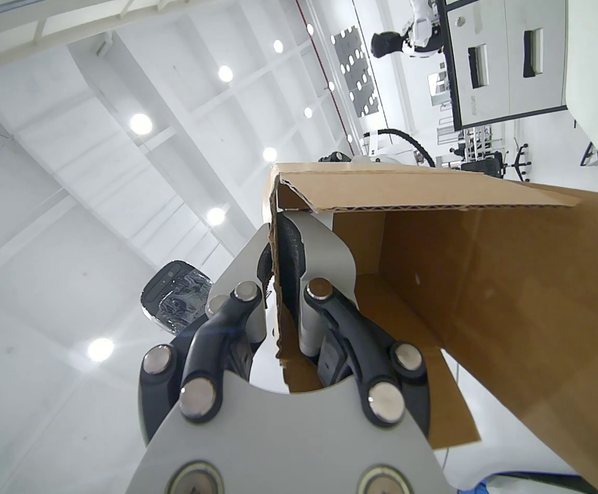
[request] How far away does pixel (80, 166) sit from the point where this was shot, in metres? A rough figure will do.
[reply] 3.0
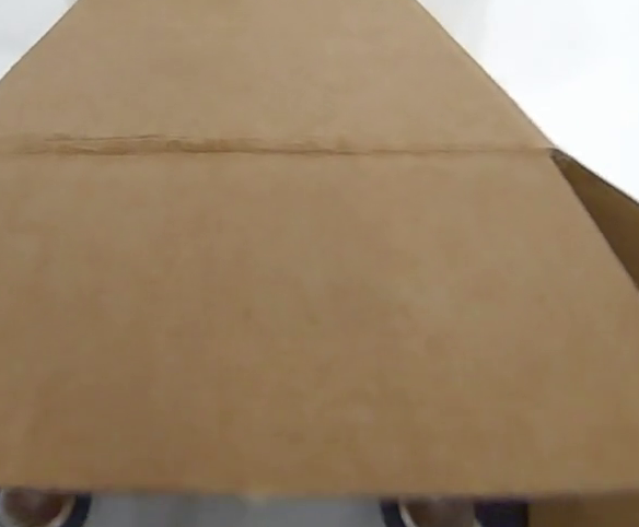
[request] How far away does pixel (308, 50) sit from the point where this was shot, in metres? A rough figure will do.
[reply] 0.1
